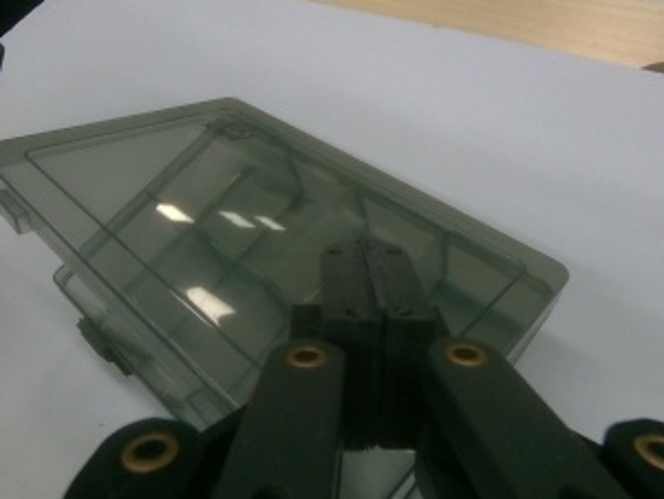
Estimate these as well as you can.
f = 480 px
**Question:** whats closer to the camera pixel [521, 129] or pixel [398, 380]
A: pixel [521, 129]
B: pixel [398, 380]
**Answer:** B

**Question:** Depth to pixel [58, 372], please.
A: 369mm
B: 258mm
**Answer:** B

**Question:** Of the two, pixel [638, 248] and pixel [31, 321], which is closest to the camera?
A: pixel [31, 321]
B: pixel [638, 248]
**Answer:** B

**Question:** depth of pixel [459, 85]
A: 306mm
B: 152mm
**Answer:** A

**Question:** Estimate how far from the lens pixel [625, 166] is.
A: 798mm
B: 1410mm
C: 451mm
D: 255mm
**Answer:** D

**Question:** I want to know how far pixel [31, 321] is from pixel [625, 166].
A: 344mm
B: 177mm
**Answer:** A

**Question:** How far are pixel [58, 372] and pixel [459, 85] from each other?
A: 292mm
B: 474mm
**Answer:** A

